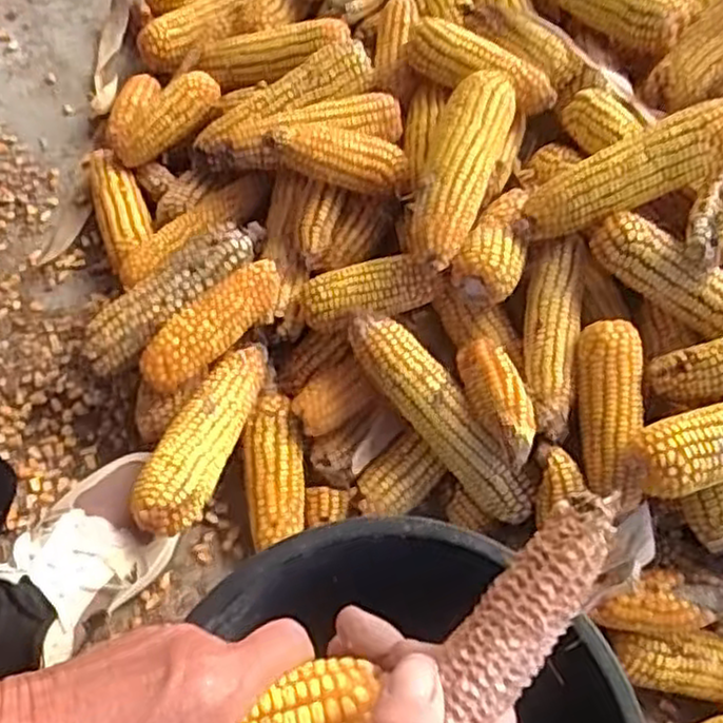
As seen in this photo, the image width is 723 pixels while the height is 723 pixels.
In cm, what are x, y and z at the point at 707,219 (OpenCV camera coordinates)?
(24.3, -10.0, 54.4)

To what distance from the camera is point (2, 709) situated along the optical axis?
23.5 cm

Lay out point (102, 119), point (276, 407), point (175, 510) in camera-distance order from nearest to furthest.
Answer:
point (175, 510)
point (276, 407)
point (102, 119)

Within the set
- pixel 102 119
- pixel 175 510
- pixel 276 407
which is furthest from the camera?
pixel 102 119

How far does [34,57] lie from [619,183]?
0.665 meters

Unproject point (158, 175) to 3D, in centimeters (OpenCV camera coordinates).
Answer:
(-19.5, -17.9, 74.6)

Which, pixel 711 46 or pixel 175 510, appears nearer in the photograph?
pixel 175 510

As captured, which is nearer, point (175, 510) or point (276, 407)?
point (175, 510)

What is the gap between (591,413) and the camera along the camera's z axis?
54.5cm

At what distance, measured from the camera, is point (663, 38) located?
27.10 inches

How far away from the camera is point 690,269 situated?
1.780ft

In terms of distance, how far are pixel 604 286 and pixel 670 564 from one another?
0.711 feet

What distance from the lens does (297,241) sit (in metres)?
0.644

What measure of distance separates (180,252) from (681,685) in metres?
0.504

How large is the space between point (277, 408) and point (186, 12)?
48.8 centimetres

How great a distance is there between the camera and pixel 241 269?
616 mm

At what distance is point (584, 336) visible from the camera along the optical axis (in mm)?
556

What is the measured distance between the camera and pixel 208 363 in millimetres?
609

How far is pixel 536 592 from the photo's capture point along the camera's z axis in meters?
0.254

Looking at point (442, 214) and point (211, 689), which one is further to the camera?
point (442, 214)

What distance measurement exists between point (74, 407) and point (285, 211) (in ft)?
0.815

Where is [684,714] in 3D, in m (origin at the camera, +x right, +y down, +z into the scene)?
(0.240, 0.262, 0.575)
